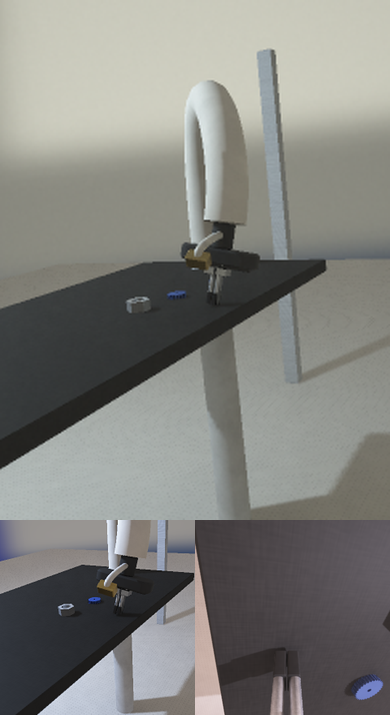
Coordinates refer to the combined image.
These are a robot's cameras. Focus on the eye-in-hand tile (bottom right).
**Question:** From this vantage point, how far off is the gear at pixel x=366, y=687?
1. 0.160m
2. 0.309m
3. 0.083m
4. 0.043m
**Answer:** 1

**Question:** How much distance separates the camera from the surface at x=327, y=570?
1. 0.050m
2. 0.093m
3. 0.015m
4. 0.027m
**Answer:** 2

**Question:** Depth estimate for the surface at x=342, y=624, please.
1. 0.190m
2. 0.118m
**Answer:** 2

**Question:** what is distance of the surface at x=270, y=564 to the camera
1. 0.182m
2. 0.399m
3. 0.083m
4. 0.038m
**Answer:** 3

**Question:** How far does the surface at x=323, y=660 lie from the point of view of this shot?
1. 0.132m
2. 0.045m
3. 0.077m
**Answer:** 1

**Question:** At what distance from the camera does the surface at x=372, y=545 appear?
1. 0.046m
2. 0.093m
3. 0.066m
4. 0.133m
**Answer:** 2

**Question:** Straight-line distance, the gear at pixel x=366, y=687 to the surface at x=270, y=564?
1. 0.174m
2. 0.084m
**Answer:** 1

